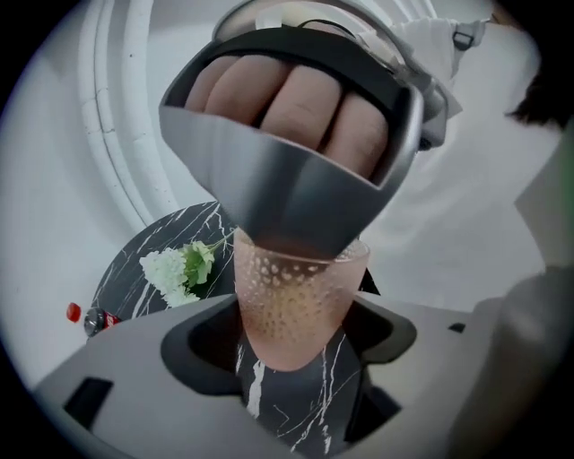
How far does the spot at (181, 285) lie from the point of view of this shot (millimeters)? 204 mm.
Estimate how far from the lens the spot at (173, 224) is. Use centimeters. 39.0 cm.
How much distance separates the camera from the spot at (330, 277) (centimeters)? 5.5 cm.
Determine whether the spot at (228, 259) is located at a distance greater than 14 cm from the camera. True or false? True.
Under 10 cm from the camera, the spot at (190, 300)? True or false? False.
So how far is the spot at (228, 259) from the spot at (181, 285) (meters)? 0.126 m.
